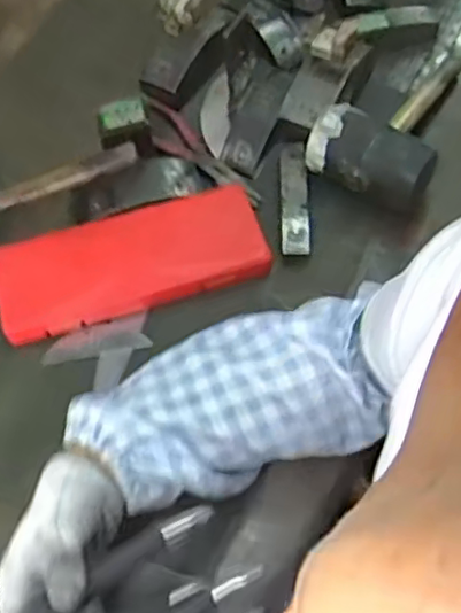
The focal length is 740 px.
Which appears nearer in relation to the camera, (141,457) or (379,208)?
(141,457)

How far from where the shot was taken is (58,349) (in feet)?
2.230

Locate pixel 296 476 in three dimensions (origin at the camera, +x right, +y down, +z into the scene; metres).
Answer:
(0.055, 0.143, 0.632)

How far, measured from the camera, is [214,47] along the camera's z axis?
84.8cm

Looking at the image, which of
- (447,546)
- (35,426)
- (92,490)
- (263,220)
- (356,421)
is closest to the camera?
(447,546)

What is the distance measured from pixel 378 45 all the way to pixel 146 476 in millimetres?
580

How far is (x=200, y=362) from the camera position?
21.47 inches

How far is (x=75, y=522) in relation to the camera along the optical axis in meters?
0.455

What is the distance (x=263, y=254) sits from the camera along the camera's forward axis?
27.75 inches

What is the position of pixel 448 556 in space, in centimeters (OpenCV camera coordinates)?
(2.2, 2.5, 7.6)

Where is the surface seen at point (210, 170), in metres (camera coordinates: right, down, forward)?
(-0.021, -0.144, 0.783)

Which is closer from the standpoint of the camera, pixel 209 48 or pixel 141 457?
pixel 141 457

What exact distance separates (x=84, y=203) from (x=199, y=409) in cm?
32.1

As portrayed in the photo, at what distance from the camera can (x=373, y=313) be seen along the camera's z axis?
44.6 cm

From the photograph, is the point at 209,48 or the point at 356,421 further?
the point at 209,48

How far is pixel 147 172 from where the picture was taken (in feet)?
2.463

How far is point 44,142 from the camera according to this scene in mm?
787

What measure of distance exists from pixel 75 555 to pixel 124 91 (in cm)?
54.3

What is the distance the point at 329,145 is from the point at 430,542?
2.237 ft

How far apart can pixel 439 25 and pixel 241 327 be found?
0.558 meters

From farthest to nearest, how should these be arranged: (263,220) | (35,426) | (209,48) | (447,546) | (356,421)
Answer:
(209,48) > (263,220) > (35,426) > (356,421) > (447,546)

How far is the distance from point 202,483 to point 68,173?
32.4 centimetres

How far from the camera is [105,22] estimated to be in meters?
0.809
